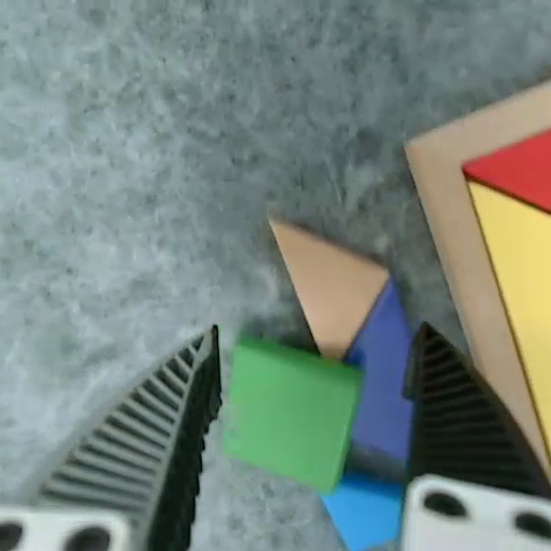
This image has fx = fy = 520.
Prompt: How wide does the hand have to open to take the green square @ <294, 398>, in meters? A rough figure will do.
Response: 0.03 m.

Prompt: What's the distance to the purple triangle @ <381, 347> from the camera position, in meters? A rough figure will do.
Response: 0.14 m.

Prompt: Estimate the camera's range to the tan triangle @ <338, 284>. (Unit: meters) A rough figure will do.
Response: 0.14 m.

